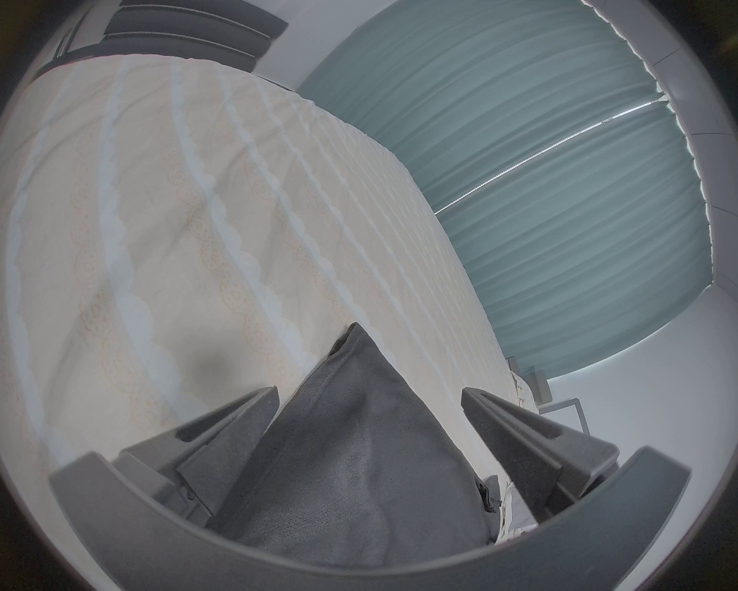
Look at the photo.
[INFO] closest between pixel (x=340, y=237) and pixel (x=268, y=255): pixel (x=268, y=255)
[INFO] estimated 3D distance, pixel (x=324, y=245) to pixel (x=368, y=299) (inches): 3.1
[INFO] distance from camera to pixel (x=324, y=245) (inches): 8.1
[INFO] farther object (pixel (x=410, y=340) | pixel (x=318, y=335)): pixel (x=410, y=340)
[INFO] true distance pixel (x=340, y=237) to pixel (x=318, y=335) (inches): 5.1
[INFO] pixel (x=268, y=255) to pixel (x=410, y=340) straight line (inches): 7.9
